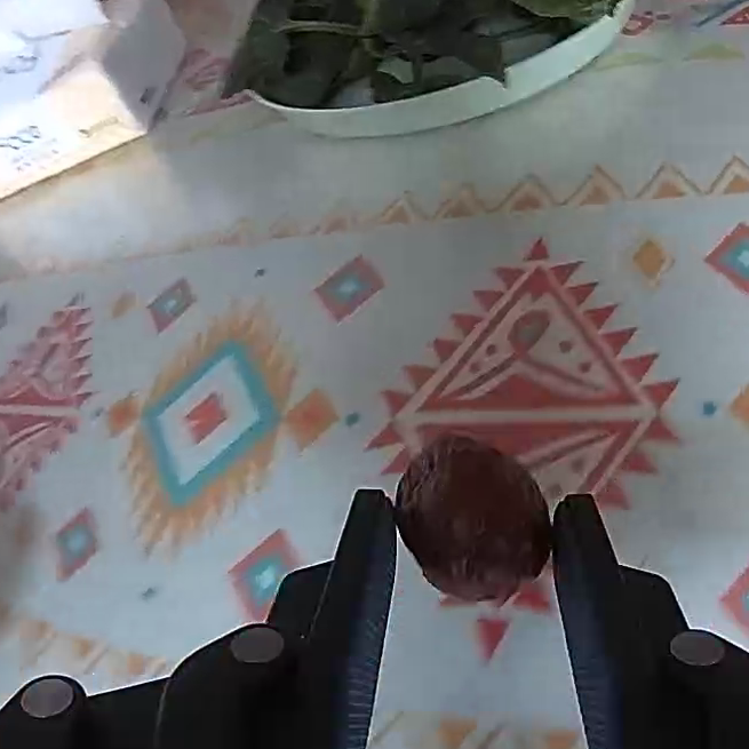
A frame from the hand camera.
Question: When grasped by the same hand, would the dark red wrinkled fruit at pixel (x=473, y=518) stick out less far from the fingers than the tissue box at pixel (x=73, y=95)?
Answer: yes

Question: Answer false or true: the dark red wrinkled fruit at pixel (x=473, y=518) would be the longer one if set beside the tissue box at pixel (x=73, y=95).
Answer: false

